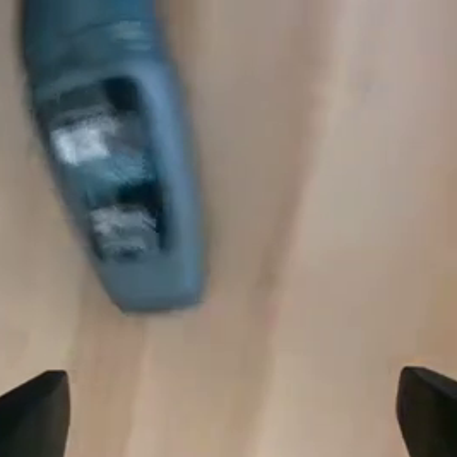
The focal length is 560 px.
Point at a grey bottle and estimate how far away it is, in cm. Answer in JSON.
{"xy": [112, 154], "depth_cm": 15.9}
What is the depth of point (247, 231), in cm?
18.3
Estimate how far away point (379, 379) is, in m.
0.177
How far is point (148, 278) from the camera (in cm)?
17.1
